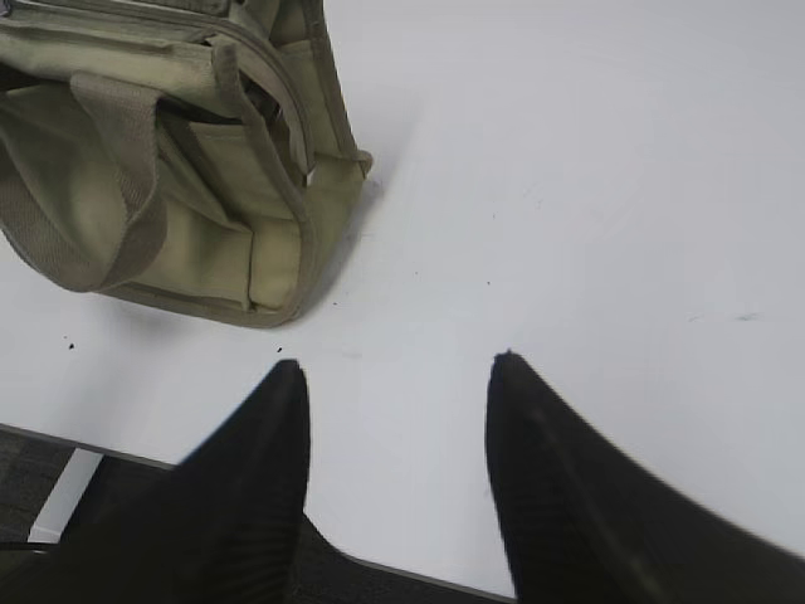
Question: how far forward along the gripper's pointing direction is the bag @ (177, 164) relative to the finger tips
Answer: Approx. 20.4 cm.

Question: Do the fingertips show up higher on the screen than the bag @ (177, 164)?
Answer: No.

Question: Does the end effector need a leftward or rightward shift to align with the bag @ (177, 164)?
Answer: Left.

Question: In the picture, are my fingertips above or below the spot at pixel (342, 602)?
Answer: Above.

